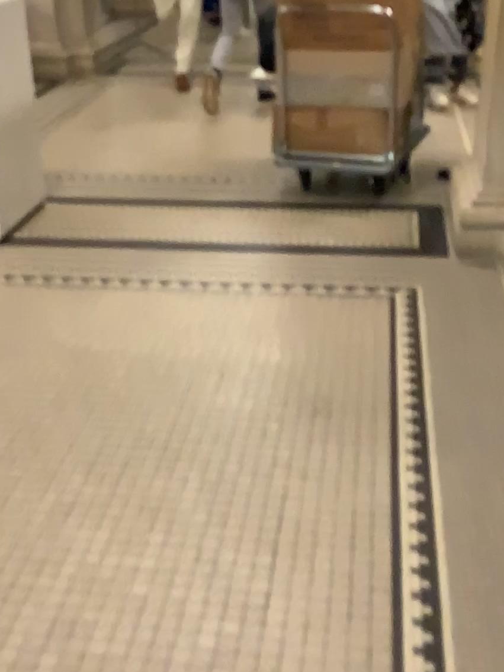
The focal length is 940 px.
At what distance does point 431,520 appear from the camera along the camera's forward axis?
2.32 m

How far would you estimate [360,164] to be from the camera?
4.47 m

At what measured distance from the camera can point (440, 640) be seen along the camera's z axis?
1952 mm

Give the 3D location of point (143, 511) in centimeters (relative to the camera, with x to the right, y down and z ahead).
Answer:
(-27, 44, 236)

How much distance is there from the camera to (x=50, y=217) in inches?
174

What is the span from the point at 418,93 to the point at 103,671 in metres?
3.46

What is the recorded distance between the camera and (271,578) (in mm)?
2134

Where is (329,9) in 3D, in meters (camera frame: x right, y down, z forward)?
(0.35, -1.47, 4.19)

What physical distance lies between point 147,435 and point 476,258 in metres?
1.81

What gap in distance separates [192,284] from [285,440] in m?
1.20

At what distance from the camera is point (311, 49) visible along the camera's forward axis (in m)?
4.30

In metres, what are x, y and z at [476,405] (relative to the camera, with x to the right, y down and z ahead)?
(0.66, 0.20, 2.80)

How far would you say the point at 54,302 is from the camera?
355 cm

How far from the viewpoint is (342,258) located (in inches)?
155

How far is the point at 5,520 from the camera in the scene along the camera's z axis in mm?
2330
